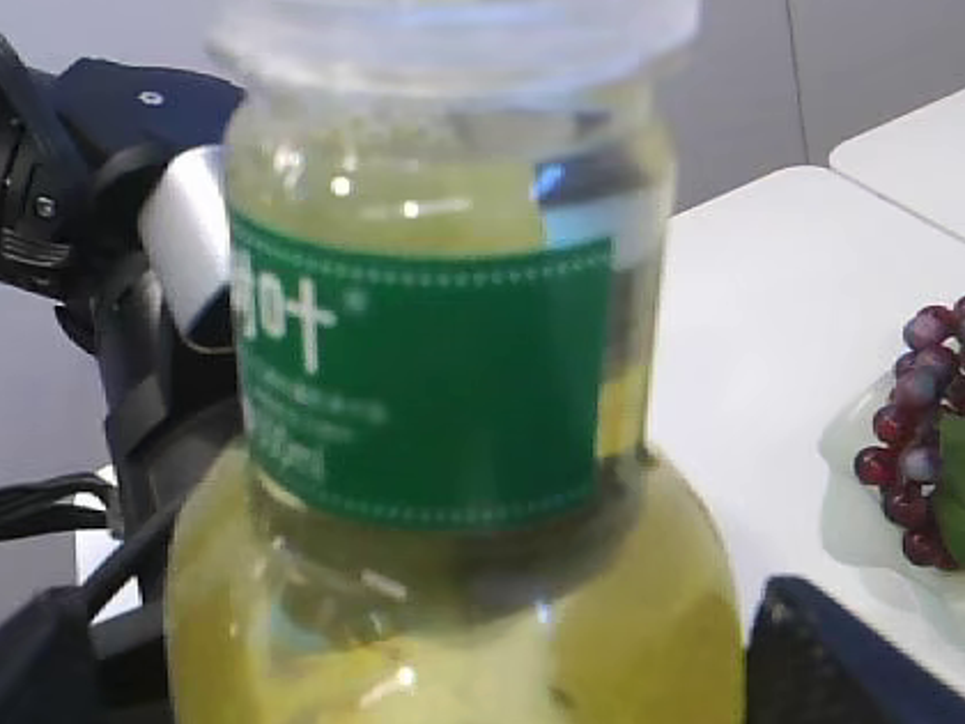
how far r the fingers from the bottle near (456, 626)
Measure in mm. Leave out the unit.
19
